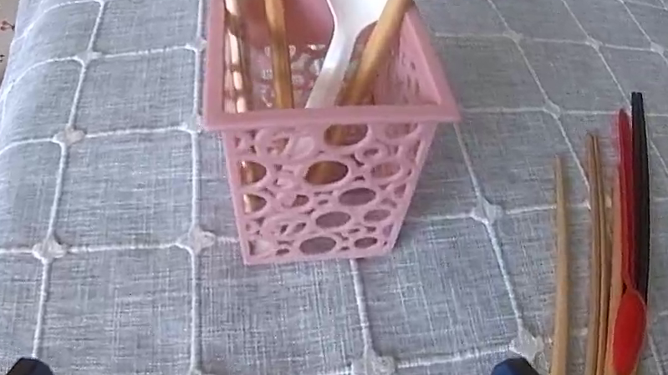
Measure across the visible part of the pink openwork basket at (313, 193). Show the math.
Actual span ≈ 7.4 cm
Edge pixels: (205, 126), (457, 111)
Span in the image = √((457 − 205)² + (126 − 111)²) = 252 px
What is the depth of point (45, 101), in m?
0.283
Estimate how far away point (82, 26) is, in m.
0.323
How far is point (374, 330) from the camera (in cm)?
20.9
